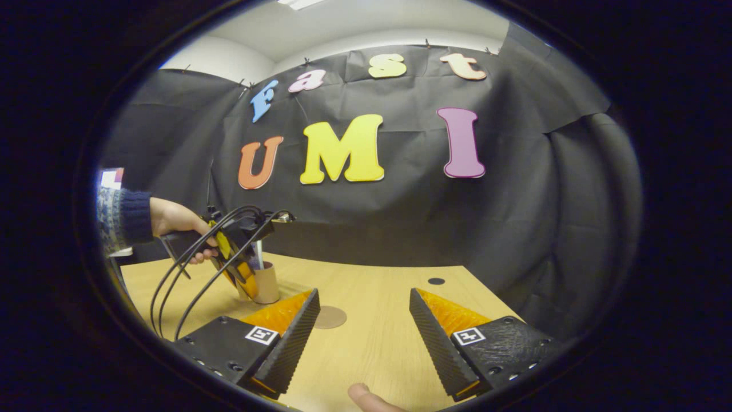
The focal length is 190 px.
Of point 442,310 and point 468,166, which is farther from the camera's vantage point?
point 468,166

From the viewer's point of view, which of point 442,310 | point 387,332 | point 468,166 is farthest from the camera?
point 468,166

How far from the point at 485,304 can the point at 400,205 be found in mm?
447

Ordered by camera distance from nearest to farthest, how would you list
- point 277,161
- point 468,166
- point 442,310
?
point 442,310
point 468,166
point 277,161

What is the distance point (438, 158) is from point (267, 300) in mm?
693

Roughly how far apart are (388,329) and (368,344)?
6.0 centimetres

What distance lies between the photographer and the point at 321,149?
731mm

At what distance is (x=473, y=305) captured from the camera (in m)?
0.331

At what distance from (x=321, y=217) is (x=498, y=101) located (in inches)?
37.67

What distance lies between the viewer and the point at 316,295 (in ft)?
0.442

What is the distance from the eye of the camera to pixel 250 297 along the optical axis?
31.3cm

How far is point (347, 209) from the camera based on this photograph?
2.238 feet

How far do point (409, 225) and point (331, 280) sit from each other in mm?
336

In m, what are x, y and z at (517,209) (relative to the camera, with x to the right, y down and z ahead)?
(0.539, -0.010, 0.505)

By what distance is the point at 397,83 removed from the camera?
0.649 m

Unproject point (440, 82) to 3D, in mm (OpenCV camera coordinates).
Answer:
(322, -664, 587)

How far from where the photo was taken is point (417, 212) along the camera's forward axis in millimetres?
618

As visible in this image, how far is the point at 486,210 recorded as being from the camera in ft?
1.798

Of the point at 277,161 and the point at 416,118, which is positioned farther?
the point at 277,161

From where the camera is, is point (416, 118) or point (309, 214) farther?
point (309, 214)

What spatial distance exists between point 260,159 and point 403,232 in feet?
2.721

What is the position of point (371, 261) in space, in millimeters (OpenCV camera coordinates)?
(10, 219, 682)

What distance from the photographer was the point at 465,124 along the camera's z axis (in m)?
0.537
